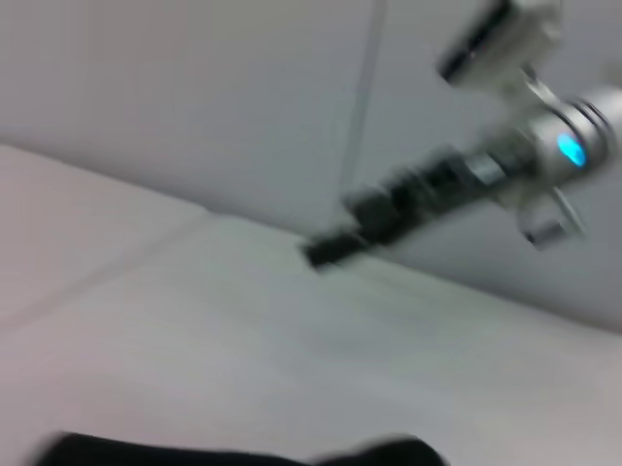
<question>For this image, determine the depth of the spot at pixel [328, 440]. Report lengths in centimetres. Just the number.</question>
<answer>42.7</answer>
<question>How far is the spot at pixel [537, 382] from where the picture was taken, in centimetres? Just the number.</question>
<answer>58.1</answer>
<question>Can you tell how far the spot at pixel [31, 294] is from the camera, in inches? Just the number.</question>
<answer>20.6</answer>
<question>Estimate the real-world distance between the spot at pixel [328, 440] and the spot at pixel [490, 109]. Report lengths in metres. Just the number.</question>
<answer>0.480</answer>
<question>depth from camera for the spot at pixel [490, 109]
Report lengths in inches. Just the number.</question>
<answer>28.9</answer>
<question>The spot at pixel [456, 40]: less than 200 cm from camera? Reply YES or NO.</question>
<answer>YES</answer>
